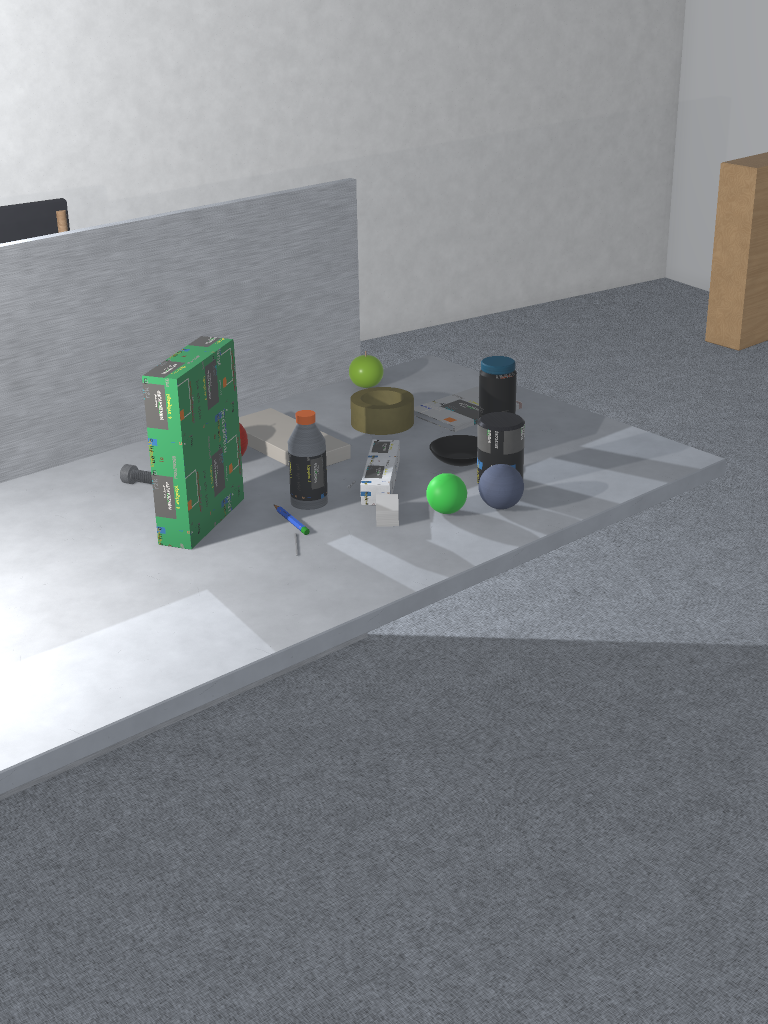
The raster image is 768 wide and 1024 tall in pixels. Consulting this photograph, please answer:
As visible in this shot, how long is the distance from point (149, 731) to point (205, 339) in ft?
3.824

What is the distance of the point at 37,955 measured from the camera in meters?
2.322

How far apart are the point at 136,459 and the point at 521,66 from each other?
349.9cm

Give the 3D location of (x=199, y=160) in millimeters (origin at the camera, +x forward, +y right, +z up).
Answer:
(4682, -635, 1209)

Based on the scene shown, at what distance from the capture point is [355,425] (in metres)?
2.396

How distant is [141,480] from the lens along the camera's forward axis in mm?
2186

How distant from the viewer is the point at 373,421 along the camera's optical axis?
236.7cm

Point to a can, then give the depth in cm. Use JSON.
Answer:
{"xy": [500, 441], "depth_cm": 211.0}

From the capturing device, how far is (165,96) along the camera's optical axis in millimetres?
4537

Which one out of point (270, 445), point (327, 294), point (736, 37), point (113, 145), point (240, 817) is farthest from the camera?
point (736, 37)

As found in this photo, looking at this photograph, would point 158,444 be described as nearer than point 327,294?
Yes

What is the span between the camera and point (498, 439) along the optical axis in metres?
2.109

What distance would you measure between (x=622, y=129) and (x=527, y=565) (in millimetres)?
2731

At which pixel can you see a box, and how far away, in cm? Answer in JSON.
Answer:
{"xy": [194, 440], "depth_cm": 194.9}

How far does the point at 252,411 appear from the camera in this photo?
248.9cm

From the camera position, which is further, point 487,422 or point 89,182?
point 89,182

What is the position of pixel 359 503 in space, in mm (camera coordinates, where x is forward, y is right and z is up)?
(2121, -38, 13)

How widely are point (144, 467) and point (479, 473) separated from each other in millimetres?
560

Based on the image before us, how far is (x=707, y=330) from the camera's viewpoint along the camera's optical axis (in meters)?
5.204
